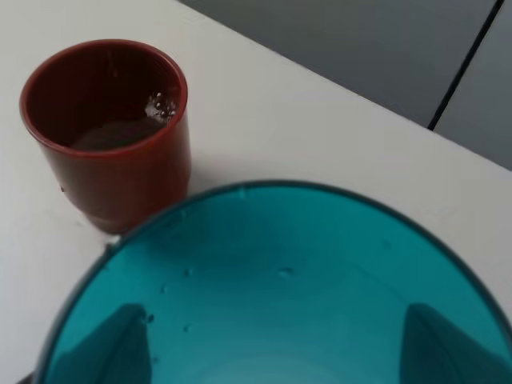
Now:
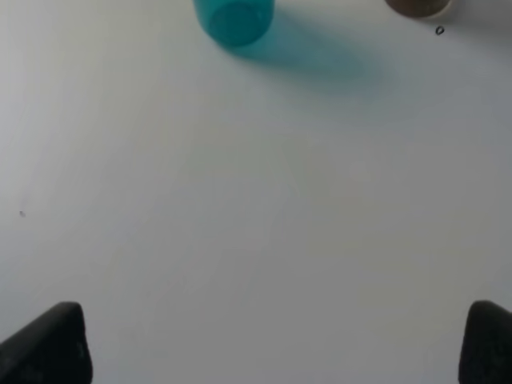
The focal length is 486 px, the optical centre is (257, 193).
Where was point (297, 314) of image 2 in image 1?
out of view
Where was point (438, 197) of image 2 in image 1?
out of view
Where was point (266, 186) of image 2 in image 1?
out of view
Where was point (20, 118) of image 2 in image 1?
out of view
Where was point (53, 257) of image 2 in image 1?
out of view
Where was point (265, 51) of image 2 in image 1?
out of view
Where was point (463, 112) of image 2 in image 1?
out of view
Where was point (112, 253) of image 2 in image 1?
out of view
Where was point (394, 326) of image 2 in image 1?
out of view
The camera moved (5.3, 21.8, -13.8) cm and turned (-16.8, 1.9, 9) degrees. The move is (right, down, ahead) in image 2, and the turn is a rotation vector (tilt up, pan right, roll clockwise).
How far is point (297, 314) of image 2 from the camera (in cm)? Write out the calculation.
Match in image 1: out of view, so can't triangulate
Estimated depth ~ 34.6 cm
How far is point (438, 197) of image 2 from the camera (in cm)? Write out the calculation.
Match in image 1: out of view, so can't triangulate
Estimated depth ~ 37.1 cm
